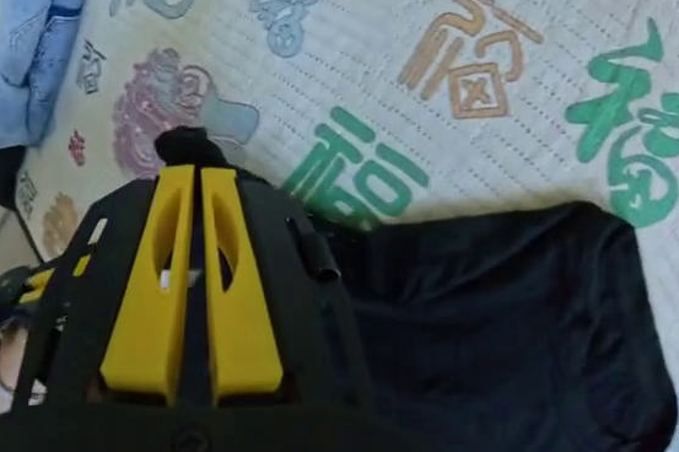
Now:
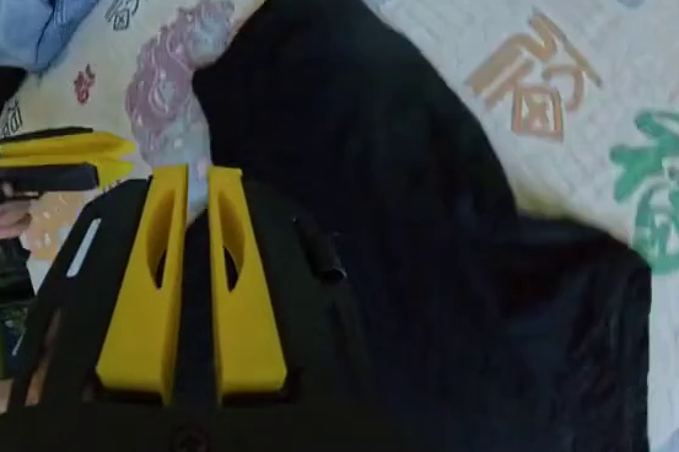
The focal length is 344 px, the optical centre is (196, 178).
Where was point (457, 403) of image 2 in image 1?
[458, 377]
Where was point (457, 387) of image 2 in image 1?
[454, 363]
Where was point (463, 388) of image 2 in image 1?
[460, 363]
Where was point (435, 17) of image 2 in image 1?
[355, 21]
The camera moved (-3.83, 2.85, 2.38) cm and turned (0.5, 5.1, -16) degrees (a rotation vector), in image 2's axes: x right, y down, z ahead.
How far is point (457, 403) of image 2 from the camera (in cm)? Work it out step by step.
In image 1: (458, 377)
Lens distortion: too large to triangulate
Depth ≈ 12.4 cm
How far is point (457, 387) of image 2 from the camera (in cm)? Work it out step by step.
In image 1: (454, 363)
Lens distortion: too large to triangulate
Depth ≈ 12.6 cm
